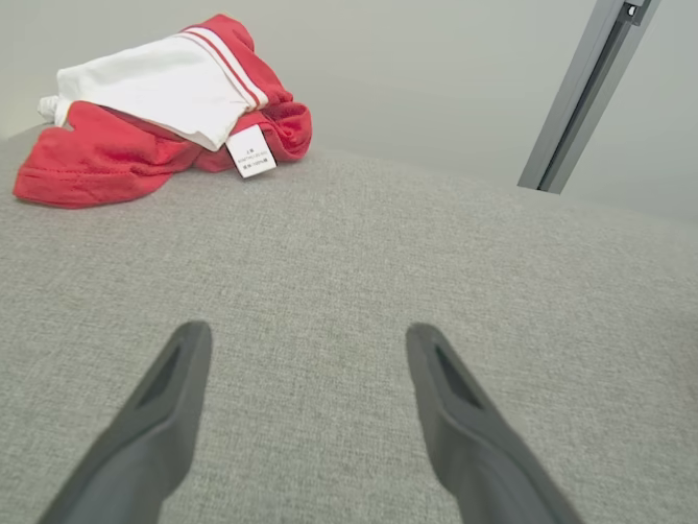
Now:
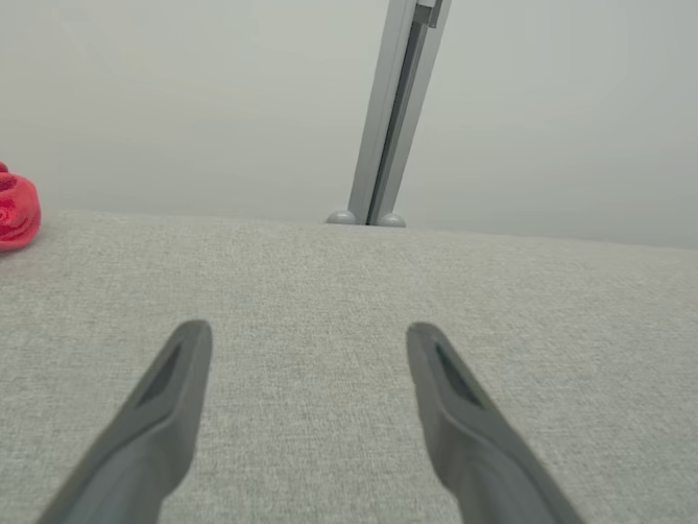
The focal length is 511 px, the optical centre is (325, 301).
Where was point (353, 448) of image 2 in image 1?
[559, 323]
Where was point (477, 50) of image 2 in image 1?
[675, 51]
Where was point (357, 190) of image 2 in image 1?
[528, 171]
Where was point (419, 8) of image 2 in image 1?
[626, 7]
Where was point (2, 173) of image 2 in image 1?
[293, 103]
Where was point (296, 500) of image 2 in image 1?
[521, 341]
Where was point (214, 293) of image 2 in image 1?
[443, 212]
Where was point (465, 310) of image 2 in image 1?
[647, 260]
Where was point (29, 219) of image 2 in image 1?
[306, 140]
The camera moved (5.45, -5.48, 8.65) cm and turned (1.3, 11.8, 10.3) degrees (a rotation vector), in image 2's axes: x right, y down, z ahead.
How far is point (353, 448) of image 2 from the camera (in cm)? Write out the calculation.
Match in image 1: (559, 323)
Lens distortion: small
Corrected for the turn = (559, 323) rotated by (-1.3, -11.8, -10.3) degrees = (443, 302)
Disparity in y = 302 - 448 = -146 px
Pixels from centre = 302 - 301 = 1 px
Depth = (focal length * move down - pixels from centre * move ahead) / disparity = (511 * (-5.48) - 1 * 8.65) / (-146) = (-2800.28 - 8.65) / (-146) = -2808.93 / (-146) = 19.2 cm
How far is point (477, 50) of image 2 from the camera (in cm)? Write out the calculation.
Match in image 1: (675, 51)
Lens distortion: too large to triangulate
Depth by eye: about 57.7 cm
